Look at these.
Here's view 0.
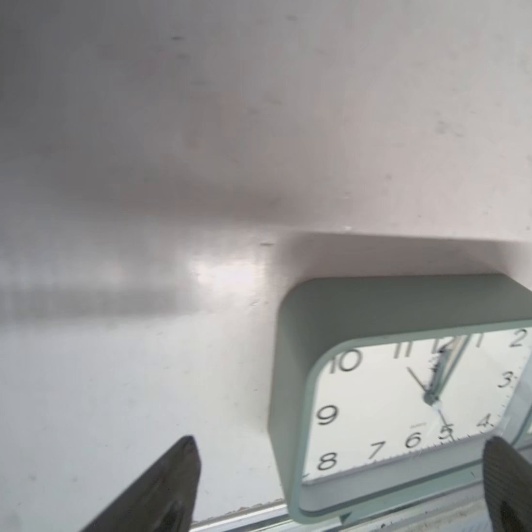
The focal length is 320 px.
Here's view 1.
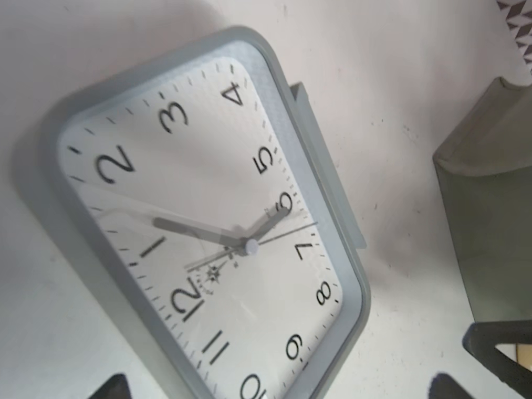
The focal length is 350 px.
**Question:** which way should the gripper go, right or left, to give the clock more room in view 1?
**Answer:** right

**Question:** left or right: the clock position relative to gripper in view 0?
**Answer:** right

